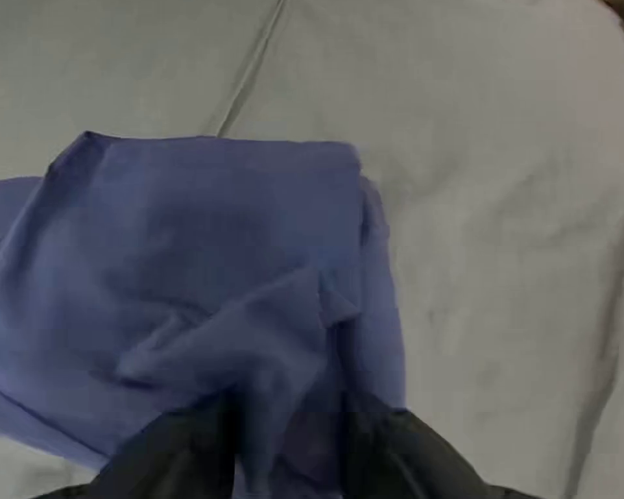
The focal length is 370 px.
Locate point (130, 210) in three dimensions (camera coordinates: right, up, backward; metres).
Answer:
(-0.107, 0.023, -0.200)

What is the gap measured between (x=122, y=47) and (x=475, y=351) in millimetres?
342

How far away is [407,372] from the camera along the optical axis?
154 mm

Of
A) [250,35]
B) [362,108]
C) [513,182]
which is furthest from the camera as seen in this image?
[250,35]

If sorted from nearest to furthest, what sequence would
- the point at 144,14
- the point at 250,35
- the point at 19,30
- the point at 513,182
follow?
the point at 513,182 → the point at 250,35 → the point at 144,14 → the point at 19,30

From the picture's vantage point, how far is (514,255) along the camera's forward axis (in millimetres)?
175

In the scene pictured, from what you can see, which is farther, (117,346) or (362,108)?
(362,108)

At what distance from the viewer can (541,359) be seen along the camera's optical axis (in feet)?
0.50

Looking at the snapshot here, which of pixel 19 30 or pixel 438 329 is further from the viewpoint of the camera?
pixel 19 30

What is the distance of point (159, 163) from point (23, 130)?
143 mm

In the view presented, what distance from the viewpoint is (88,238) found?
19.4 centimetres

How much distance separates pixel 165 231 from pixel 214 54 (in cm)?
14.4

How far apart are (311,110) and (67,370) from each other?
8.36 inches

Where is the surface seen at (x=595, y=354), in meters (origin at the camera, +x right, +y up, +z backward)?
(0.148, -0.054, -0.151)

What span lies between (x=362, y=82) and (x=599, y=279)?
190mm

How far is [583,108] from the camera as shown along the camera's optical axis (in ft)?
0.73

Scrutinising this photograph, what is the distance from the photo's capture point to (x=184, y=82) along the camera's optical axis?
0.23 meters

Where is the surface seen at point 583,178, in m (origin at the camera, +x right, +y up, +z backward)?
(0.177, 0.045, -0.196)

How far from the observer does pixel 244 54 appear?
0.24 meters

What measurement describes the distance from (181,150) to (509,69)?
0.25 metres

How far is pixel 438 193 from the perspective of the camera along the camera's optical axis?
0.19m

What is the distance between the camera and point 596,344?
153 mm

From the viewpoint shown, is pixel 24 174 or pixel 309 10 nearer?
pixel 24 174
